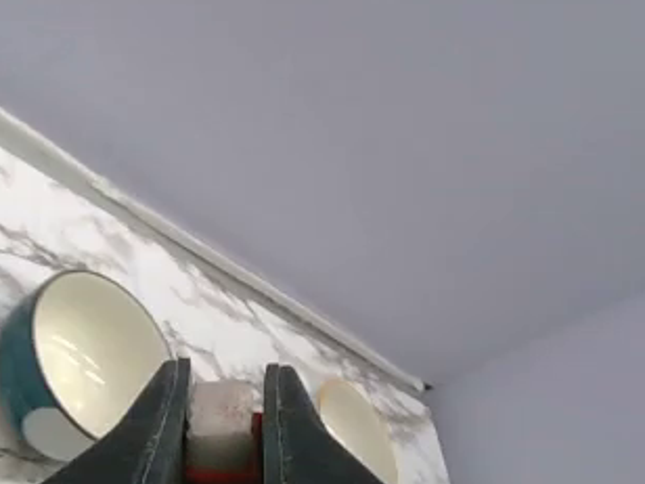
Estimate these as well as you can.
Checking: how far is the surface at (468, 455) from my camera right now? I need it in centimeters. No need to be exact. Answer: Close to 100 centimeters.
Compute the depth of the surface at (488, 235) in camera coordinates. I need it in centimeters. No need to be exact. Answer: Maybe 83 centimeters.
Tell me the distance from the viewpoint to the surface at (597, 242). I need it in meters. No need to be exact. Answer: Close to 0.87 meters.
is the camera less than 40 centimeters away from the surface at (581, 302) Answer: No
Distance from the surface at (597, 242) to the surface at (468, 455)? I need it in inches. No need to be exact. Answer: Estimated: 12 inches.
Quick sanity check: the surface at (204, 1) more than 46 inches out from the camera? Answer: No
